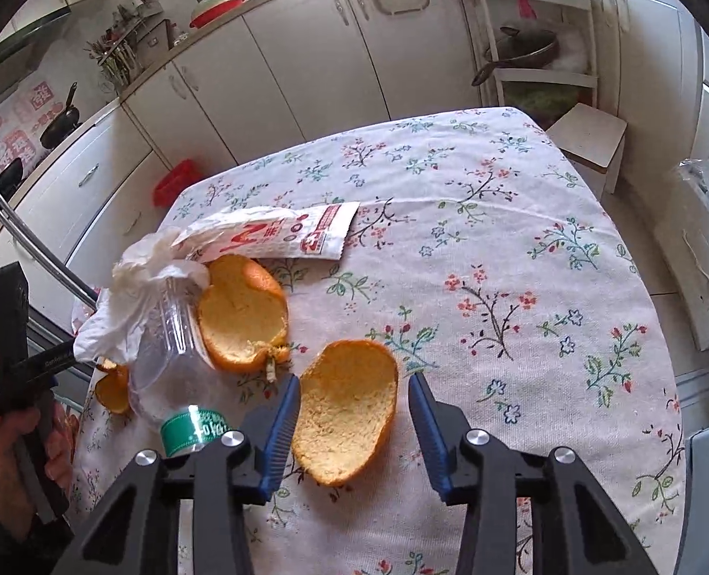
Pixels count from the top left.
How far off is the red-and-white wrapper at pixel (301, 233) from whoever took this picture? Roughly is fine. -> Roughly 0.22 meters from the viewpoint.
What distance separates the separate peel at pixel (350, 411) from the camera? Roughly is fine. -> I'd say 0.13 meters.
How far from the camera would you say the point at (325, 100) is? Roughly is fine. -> Somewhere near 1.01 meters.
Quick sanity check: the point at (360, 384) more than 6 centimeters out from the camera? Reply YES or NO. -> YES
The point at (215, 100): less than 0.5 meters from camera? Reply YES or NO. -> NO
